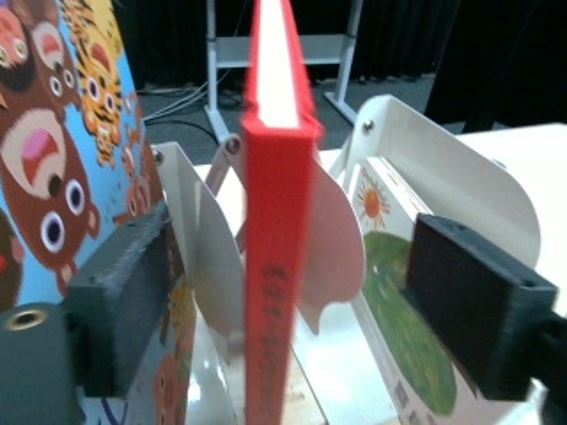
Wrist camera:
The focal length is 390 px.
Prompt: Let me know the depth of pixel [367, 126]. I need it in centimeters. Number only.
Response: 27.7

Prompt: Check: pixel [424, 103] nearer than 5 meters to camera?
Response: Yes

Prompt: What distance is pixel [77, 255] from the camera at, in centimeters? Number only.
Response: 12.0

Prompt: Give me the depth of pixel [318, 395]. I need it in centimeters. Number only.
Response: 27.5

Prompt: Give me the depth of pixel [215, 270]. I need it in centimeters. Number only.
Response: 23.5

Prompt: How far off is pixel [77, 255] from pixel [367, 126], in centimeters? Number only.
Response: 21.5

